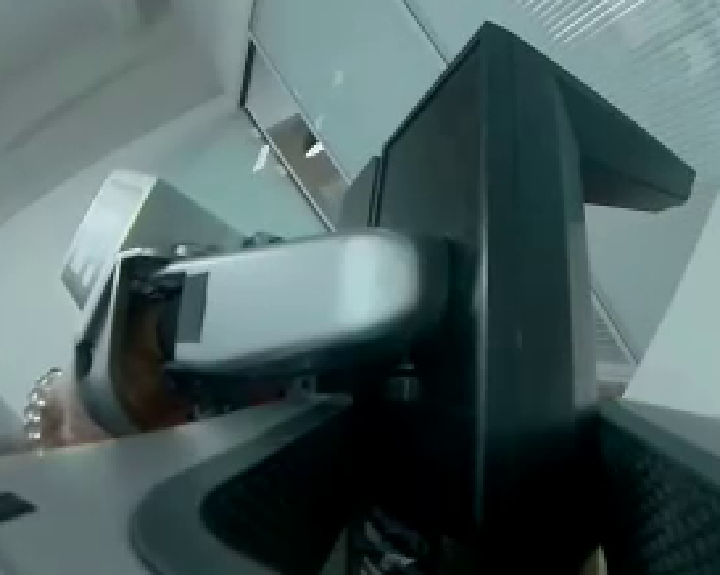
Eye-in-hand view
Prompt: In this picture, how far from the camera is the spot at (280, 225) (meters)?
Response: roughly 3.031 m

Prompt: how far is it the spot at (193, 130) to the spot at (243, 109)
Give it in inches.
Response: roughly 16.0 in

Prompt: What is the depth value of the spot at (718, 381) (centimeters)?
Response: roughly 37.5 cm

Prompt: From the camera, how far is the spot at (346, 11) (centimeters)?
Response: roughly 129.3 cm

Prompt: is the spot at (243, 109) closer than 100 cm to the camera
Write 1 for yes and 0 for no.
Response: 0

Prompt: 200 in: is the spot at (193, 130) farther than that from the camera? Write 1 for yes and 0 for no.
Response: 0

